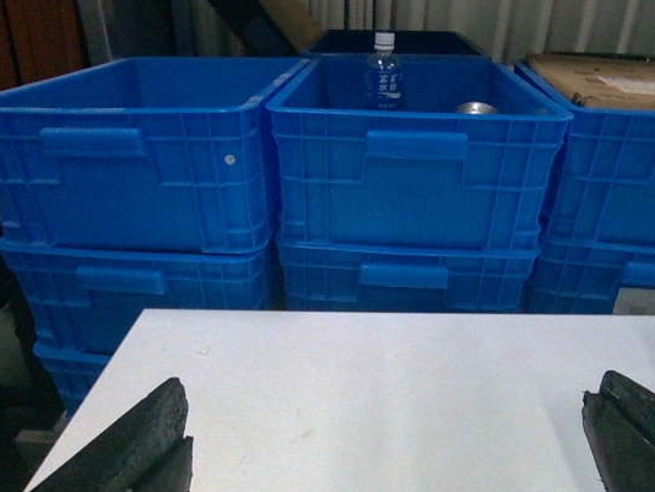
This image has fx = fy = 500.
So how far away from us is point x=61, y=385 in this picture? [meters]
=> Along the camera's viewing axis, point x=61, y=385 is 0.691 meters out.
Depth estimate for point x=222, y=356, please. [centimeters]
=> Point x=222, y=356 is at a depth of 49.7 centimeters.
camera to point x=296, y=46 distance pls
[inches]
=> Measured from the camera, point x=296, y=46 is 52.5 inches away.
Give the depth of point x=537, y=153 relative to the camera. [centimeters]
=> Point x=537, y=153 lies at roughly 51.9 centimeters from the camera.
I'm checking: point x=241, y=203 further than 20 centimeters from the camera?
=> yes
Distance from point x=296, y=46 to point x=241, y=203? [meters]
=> Going straight from point x=241, y=203 to point x=296, y=46 covers 0.925 meters.
